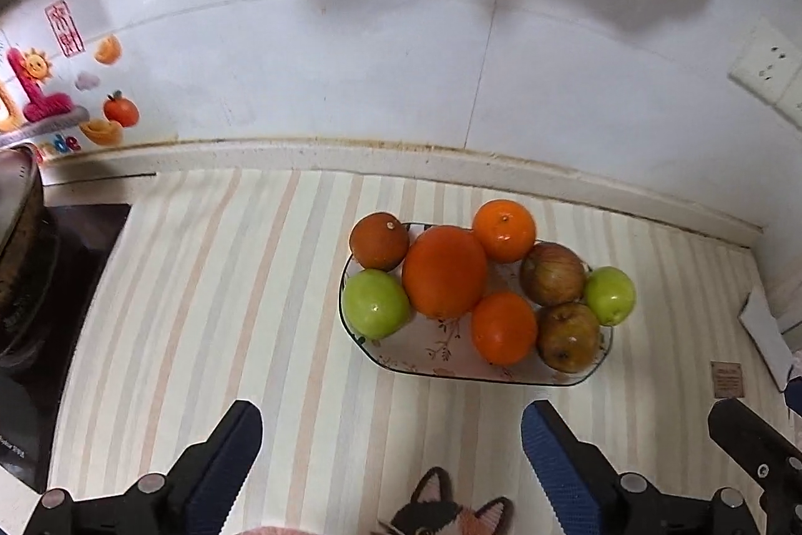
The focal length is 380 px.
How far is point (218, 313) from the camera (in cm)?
37.7
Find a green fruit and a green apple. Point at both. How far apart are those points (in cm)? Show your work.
Green fruit: pixel (374, 301), depth: about 31.8 cm
Green apple: pixel (610, 296), depth: about 31.7 cm
Difference across the image: about 22.0 cm
Depth difference = 31.8 - 31.7 = 0.1 cm
Straight-line distance = sqrt(difference across the image^2 + depth difference^2) = sqrt(22.0^2 + 0.1^2) = 22.0 cm
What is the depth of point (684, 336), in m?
0.376
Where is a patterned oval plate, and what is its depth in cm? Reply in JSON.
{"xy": [426, 347], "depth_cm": 35.9}
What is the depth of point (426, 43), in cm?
30.3
